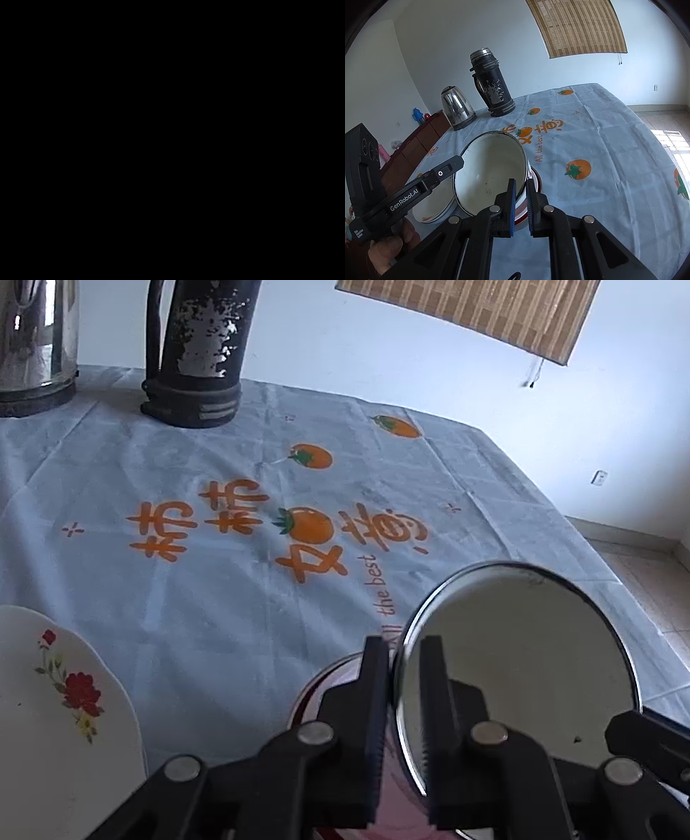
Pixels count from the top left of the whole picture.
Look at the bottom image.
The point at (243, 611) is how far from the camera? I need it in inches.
11.7

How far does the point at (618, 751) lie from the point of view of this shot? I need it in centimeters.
12.5

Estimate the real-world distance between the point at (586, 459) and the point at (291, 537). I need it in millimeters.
2309

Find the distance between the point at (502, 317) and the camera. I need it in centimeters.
162.8

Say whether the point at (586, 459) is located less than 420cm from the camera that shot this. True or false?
true

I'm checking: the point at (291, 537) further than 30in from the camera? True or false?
false

